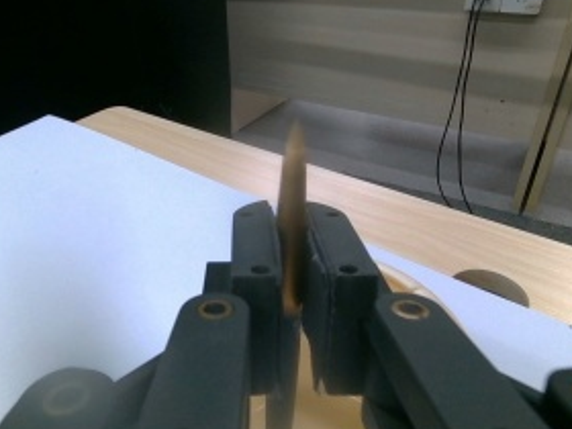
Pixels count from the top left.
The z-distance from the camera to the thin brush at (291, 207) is 92 millimeters.
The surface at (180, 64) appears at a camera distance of 1286 millimeters.
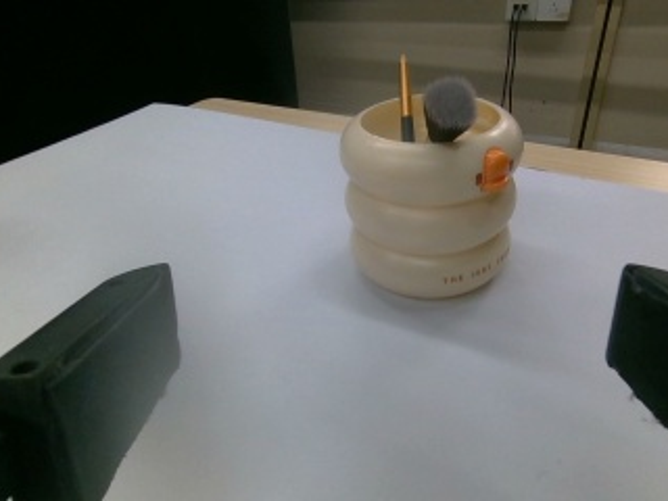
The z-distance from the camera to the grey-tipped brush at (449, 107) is 201 millimeters.
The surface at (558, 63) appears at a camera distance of 1307 millimeters.
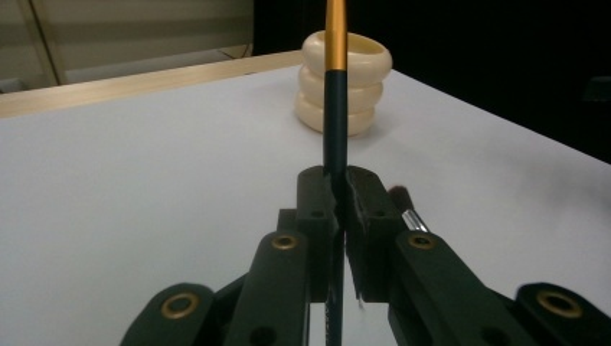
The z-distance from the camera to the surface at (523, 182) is 371 millimeters.
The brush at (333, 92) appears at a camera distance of 87 millimeters.
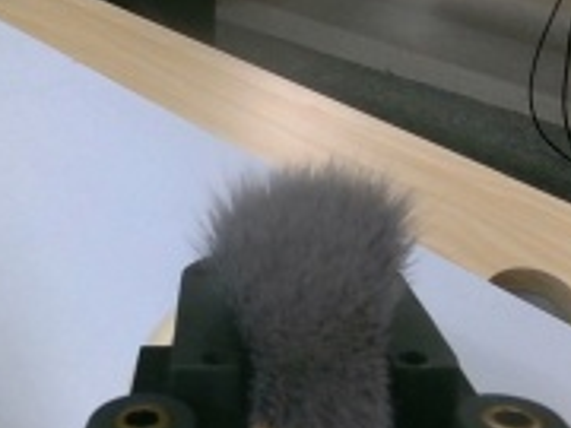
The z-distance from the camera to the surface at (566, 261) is 398 millimeters.
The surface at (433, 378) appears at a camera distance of 76 millimeters.
